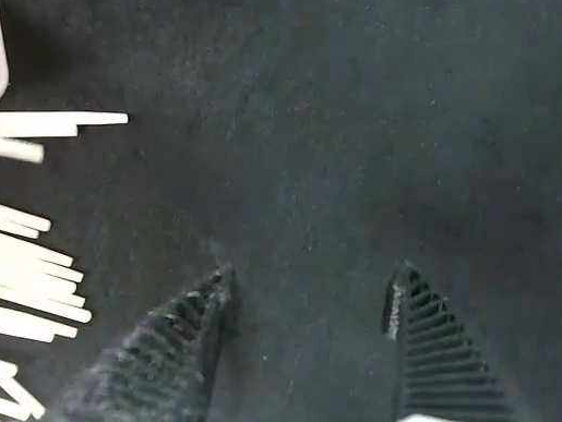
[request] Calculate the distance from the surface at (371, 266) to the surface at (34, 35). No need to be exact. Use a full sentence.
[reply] A straight line from the surface at (371, 266) to the surface at (34, 35) would be 0.20 m long.
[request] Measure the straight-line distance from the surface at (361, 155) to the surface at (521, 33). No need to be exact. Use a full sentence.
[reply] The Euclidean distance from the surface at (361, 155) to the surface at (521, 33) measures 0.10 m.
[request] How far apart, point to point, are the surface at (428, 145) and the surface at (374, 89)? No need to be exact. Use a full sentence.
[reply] Between the surface at (428, 145) and the surface at (374, 89), the distance is 0.04 m.
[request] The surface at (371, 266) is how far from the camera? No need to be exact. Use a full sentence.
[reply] The camera is separated from the surface at (371, 266) by 0.25 m.
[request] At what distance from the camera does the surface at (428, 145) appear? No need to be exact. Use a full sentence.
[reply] The picture puts the surface at (428, 145) at a depth of 0.25 m.
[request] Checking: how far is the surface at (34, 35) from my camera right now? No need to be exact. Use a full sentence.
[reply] The picture puts the surface at (34, 35) at a depth of 0.23 m.
